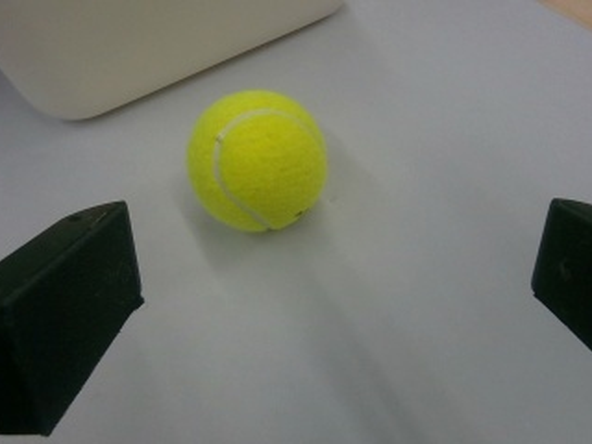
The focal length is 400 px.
The additional distance from the camera to the spot at pixel 587,143, beyond the spot at pixel 110,250, is 6.3 inches.
The additional distance from the camera to the ball seen at 258,160, beyond the spot at pixel 98,256, is 3.5 inches.
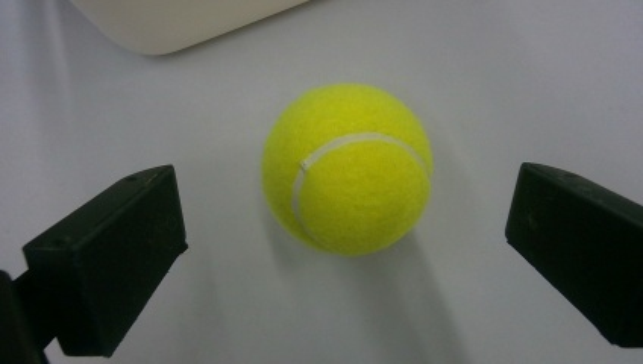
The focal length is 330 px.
The additional distance from the camera to the spot at pixel 469,258, beyond the spot at pixel 132,272, is 3.4 inches.
The additional distance from the camera to the ball seen at 349,169, beyond the spot at pixel 580,184, is 1.1 inches.
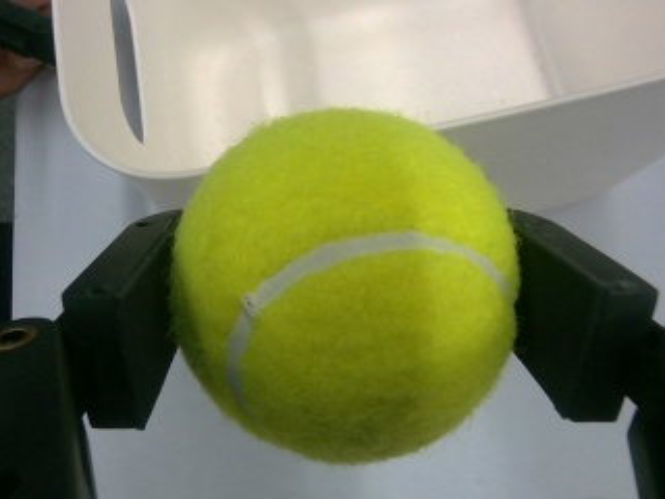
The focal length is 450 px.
The additional distance from the camera to the spot at pixel 237,46, beyond the spot at pixel 150,400, is 8.6 inches.
The additional distance from the camera to the spot at pixel 493,154, beyond the spot at pixel 329,431, is 3.1 inches.
